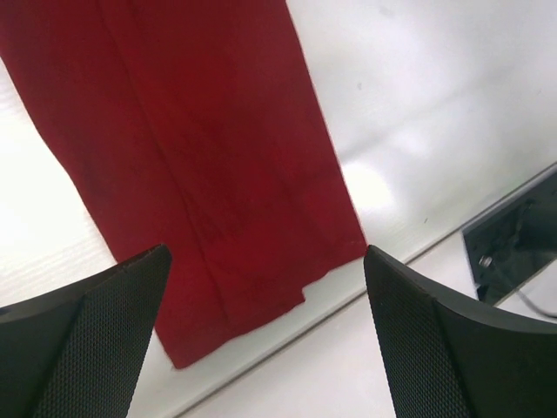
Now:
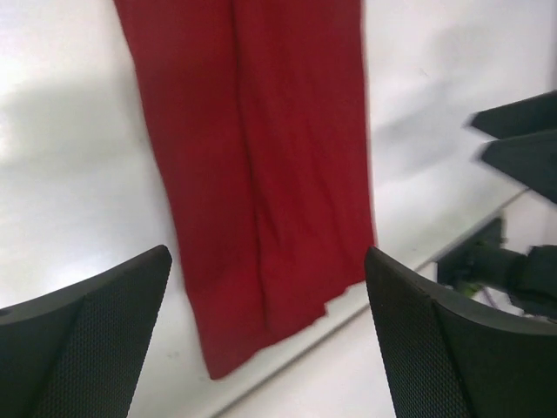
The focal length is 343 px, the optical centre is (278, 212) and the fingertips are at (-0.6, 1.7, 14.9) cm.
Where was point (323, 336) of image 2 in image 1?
[310, 324]
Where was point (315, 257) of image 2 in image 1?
[275, 243]
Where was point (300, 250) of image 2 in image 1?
[253, 238]
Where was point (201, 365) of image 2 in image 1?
[163, 354]
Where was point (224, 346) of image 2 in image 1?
[181, 337]
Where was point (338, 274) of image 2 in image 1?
[315, 259]
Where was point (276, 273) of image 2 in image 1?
[227, 264]
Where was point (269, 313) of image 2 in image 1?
[227, 304]
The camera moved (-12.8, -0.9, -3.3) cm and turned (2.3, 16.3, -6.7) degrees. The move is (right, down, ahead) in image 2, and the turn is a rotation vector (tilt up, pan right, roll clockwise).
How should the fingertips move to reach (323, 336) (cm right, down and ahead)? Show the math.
In image 1: (310, 324)
Lens distortion: small
With the camera's turn undone = (310, 324) rotated by (-2.3, -16.3, 6.7) degrees = (197, 339)
Shift in x = 197 - 323 = -126 px
Pixels from centre = 197 - 278 = -81 px
Depth = (focal length * move right - pixels from centre * move ahead) / shift = (343 * (-12.8) - (-81) * (-3.3)) / (-126) = (-4390.4 - 267.3) / (-126) = -4657.7 / (-126) = 37.0 cm
Right of the camera = (x - centre x) * depth / focal length = (323 - 278) * 37.0 / 343 = 4.9 cm
Down from the camera = (y - centre y) * depth / focal length = (336 - 212) * 37.0 / 343 = 13.4 cm
Offset = (right, down, depth) - fingertips = (4.9, 13.4, 37.0) - (-0.6, 1.7, 14.9) = (5.5, 11.7, 22.1) cm
Is that point where the fingertips would close? no
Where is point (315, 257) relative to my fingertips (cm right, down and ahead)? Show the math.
In image 1: (275, 243)
Lens distortion: small
With the camera's turn undone = (275, 243) rotated by (-2.3, -16.3, 6.7) degrees = (170, 252)
Shift in x = 170 - 315 = -145 px
Pixels from centre = 170 - 278 = -108 px
Depth = (focal length * move right - pixels from centre * move ahead) / shift = (343 * (-12.8) - (-108) * (-3.3)) / (-145) = (-4390.4 - 356.4) / (-145) = -4746.8 / (-145) = 32.7 cm
Right of the camera = (x - centre x) * depth / focal length = (315 - 278) * 32.7 / 343 = 3.5 cm
Down from the camera = (y - centre y) * depth / focal length = (257 - 212) * 32.7 / 343 = 4.3 cm
Offset = (right, down, depth) - fingertips = (3.5, 4.3, 32.7) - (-0.6, 1.7, 14.9) = (4.1, 2.6, 17.8) cm
Is that point where the fingertips would close? no
